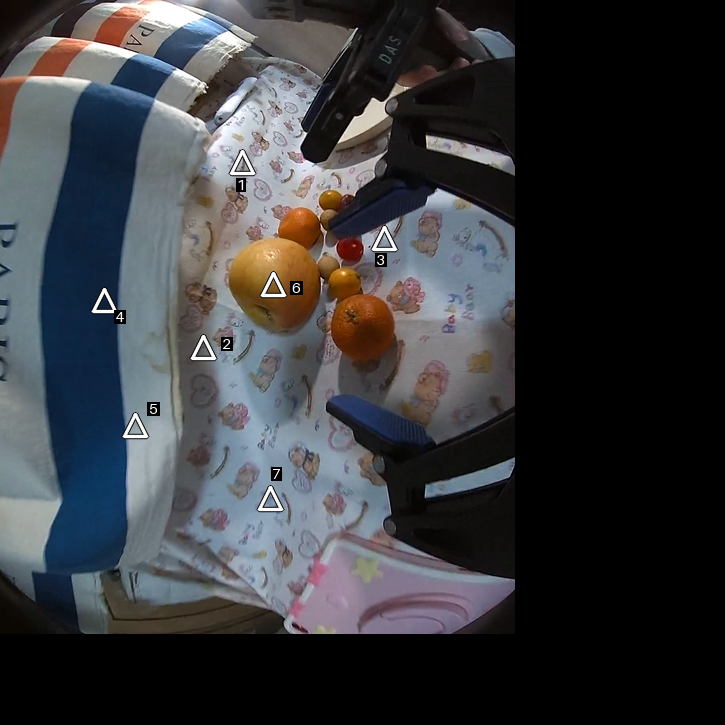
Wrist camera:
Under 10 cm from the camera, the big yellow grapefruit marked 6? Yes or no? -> no
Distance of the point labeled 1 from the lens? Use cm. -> About 27.8 cm.
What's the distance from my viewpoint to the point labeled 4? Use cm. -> Estimated at 14.1 cm.
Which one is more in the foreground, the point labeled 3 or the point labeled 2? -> I'd say the point labeled 3.
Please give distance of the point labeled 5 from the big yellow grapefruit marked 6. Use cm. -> Roughly 14.7 cm.
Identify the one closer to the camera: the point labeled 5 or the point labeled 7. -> The point labeled 5 sits closer.
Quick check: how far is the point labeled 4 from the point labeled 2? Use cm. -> Just about 11.9 cm.
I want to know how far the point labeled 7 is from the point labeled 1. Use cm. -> Estimated: 41.5 cm.
